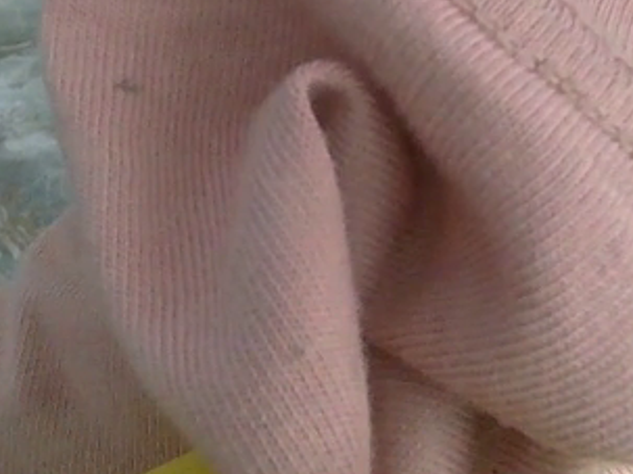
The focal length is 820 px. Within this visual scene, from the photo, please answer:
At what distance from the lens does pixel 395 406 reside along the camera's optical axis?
0.213 feet

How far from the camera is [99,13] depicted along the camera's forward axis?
6.8 cm

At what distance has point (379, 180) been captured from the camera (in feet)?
0.20

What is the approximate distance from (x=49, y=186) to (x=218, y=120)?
0.46m

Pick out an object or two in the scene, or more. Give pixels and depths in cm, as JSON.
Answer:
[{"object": "pink t-shirt", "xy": [452, 188], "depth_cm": 6.0}]

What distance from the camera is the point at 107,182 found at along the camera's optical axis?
0.07 metres

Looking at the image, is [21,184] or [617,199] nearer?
[617,199]

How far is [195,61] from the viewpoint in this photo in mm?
68

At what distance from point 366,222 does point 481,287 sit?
0.034ft

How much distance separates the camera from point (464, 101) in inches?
2.18

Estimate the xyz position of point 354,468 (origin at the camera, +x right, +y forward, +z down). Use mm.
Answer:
(3, 59, 16)

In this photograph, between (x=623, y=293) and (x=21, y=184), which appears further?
(x=21, y=184)

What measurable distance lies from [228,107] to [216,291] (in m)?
0.01

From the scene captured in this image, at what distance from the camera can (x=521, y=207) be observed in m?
0.06

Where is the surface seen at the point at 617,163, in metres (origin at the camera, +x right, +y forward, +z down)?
(0.021, 0.055, -0.005)

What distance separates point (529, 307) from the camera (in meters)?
0.06
